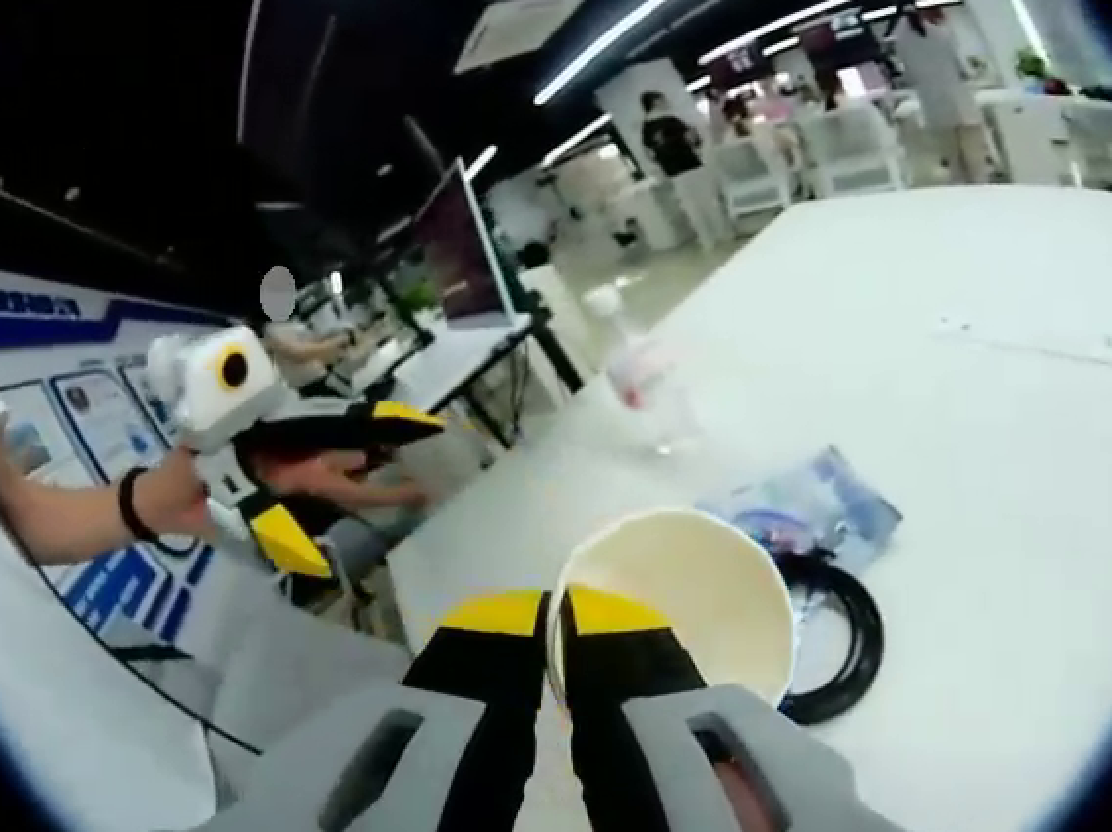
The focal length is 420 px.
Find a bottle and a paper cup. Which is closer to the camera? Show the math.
Bottle: at (640, 374), depth ≈ 36.8 cm
Paper cup: at (685, 565), depth ≈ 10.6 cm
Compare the depths: 10.6 < 36.8
Closer: paper cup
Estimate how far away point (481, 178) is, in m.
4.859
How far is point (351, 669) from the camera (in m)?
0.285
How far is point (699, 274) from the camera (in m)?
2.815
